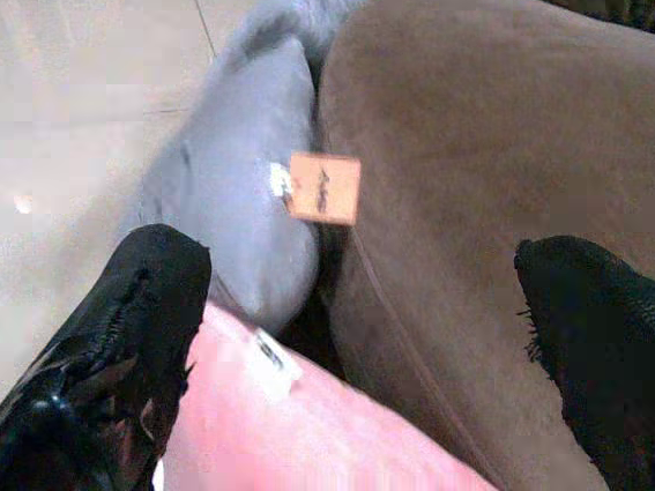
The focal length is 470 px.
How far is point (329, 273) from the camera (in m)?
0.336
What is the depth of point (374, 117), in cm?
33.8
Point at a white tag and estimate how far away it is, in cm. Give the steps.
Location: (275, 370)
Endpoints: (250, 348), (290, 388)
Apparent size = √((290 − 250)² + (388 − 348)²) = 57 px
Real size ≈ 2.9 cm
Depth = focal length × real size ÷ apparent size = 470 × 2.9 ÷ 57 = 23.9 cm
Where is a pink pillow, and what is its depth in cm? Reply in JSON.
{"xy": [324, 438], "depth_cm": 21.4}
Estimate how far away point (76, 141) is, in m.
0.828
